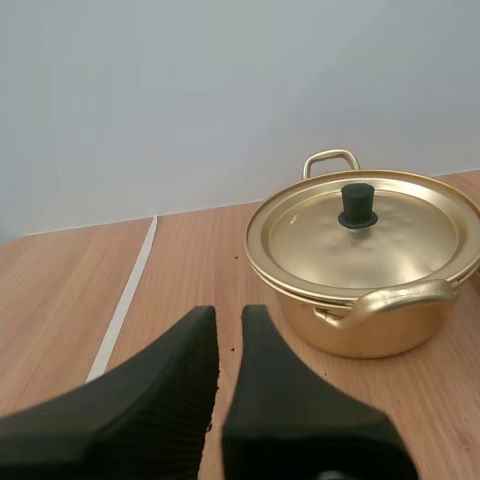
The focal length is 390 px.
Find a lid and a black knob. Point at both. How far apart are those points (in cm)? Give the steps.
Lid: at (343, 235), depth ≈ 27.0 cm
Black knob: at (359, 215), depth ≈ 27.2 cm
Gap in the image plane ≈ 1.8 cm
Depth gap = 27.2 − 27.0 = 0.2 cm
Total distance = √(gap in the image plane² + depth gap²) = √(1.8² + 0.2²) = 1.8 cm
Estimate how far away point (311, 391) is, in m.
0.07
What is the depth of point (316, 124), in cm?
45.0
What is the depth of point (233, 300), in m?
0.35
